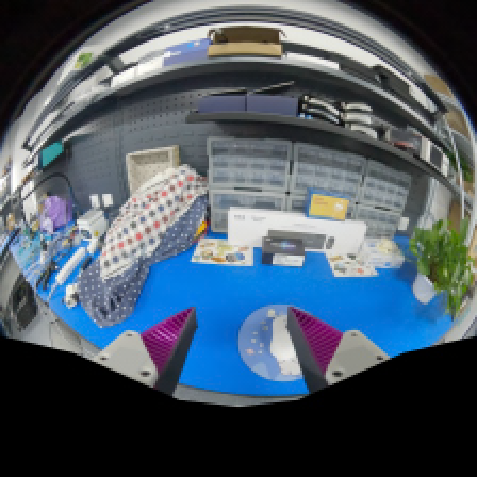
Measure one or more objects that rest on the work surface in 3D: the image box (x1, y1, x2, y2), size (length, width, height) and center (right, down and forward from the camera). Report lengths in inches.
1. round mouse pad: [238, 305, 302, 381], [8.1, 5.1, 1.4], [2.6, 8.9, 14.6] in

